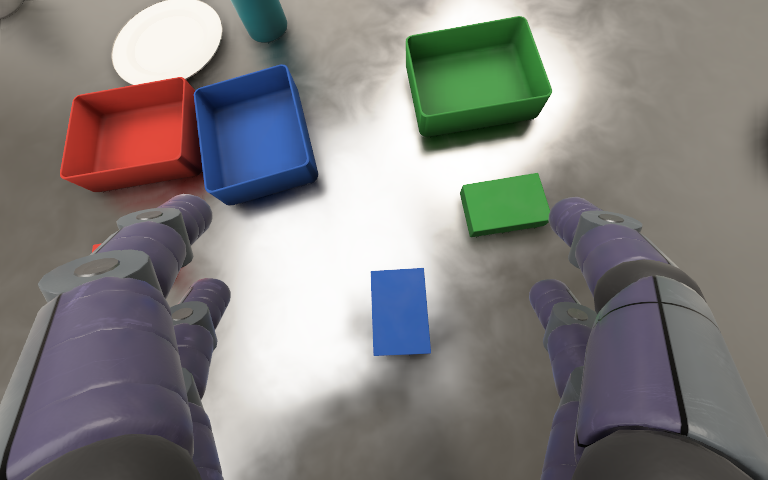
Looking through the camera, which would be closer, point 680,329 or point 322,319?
point 680,329

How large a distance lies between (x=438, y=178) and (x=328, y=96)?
0.203m

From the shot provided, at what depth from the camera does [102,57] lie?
503 millimetres

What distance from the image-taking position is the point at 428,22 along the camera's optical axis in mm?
472

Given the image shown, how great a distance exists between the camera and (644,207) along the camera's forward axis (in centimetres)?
36.9

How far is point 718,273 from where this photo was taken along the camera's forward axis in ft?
1.122

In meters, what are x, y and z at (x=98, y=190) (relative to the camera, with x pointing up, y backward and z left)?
(0.068, -0.424, 0.390)

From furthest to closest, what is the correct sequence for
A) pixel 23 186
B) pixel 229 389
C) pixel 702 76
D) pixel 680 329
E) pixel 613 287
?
pixel 23 186 → pixel 702 76 → pixel 229 389 → pixel 613 287 → pixel 680 329

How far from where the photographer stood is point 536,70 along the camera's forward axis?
0.395 meters

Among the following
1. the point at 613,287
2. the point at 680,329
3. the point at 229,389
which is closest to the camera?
the point at 680,329

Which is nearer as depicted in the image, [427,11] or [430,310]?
[430,310]

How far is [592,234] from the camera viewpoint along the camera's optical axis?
0.108 meters

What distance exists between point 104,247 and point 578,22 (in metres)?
0.603

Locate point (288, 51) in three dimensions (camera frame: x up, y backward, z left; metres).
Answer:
(0.290, -0.477, 0.147)

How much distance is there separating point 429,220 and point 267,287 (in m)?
0.214

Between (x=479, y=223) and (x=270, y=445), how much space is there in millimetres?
330

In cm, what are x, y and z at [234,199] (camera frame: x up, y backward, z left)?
(5.1, -39.4, 19.0)

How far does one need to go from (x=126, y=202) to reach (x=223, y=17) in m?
0.336

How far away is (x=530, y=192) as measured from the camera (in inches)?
14.14

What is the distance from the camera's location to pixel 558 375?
0.114 meters

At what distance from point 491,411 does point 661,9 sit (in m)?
0.598

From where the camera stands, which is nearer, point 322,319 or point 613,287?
point 613,287

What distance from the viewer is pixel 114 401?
43 mm
